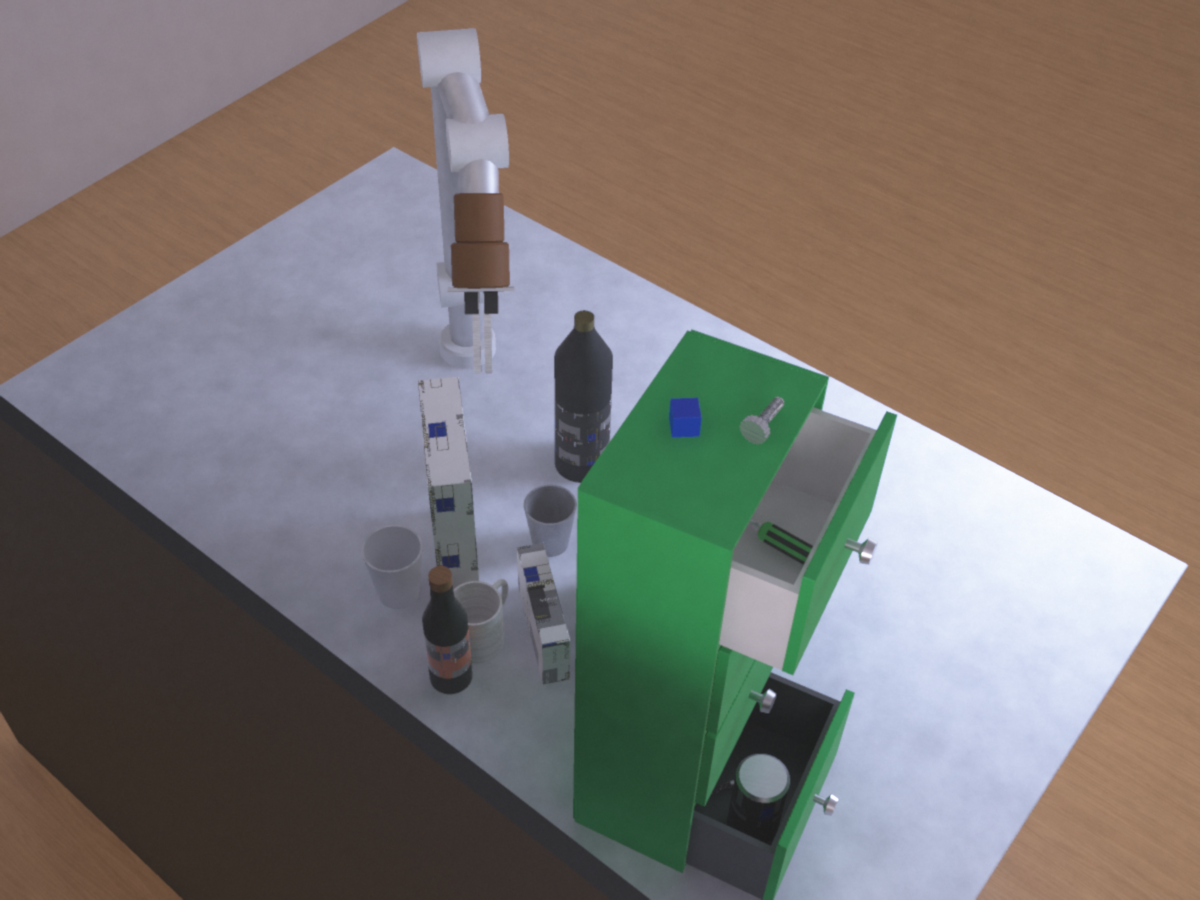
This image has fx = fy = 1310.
1. What is the true 3D distance from the bottle located at (446, 635) to the box located at (449, 478)?
About 0.21 meters.
2. closest to cam between the can located at (758, 797) and the block located at (685, 417)?
The block.
3. Compute the depth of the bottle located at (446, 635) in camera coordinates.
About 1.71 meters.
4. Please report the distance between the lens and the box located at (449, 478).
About 1.70 meters.
